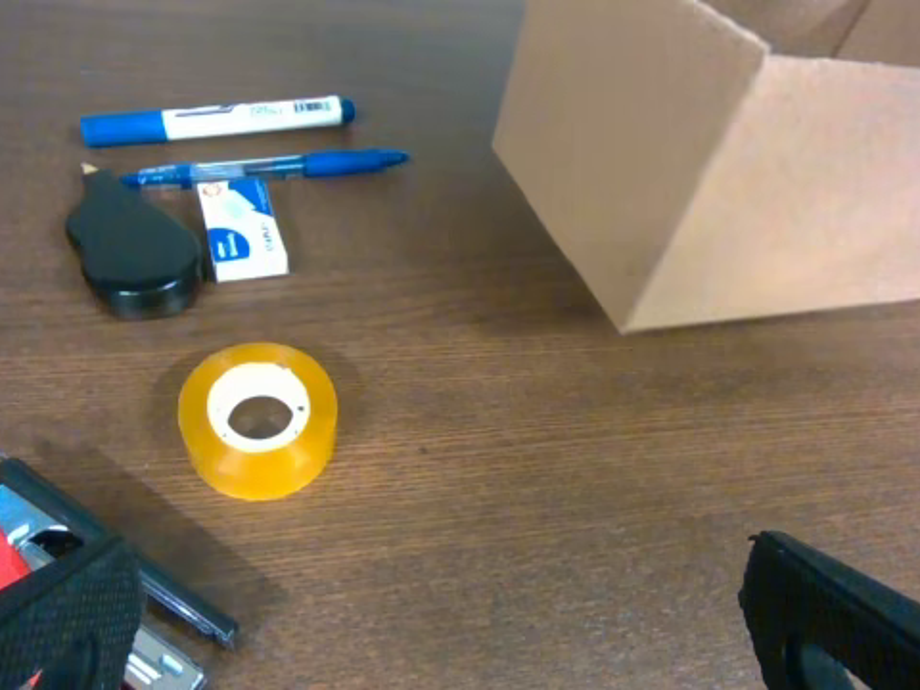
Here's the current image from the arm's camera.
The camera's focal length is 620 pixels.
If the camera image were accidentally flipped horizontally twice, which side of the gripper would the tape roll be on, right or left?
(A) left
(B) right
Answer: A
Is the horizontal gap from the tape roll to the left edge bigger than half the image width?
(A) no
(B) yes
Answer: A
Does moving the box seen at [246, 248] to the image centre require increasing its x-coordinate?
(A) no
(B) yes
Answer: B
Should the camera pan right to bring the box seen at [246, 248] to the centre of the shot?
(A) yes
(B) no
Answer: B
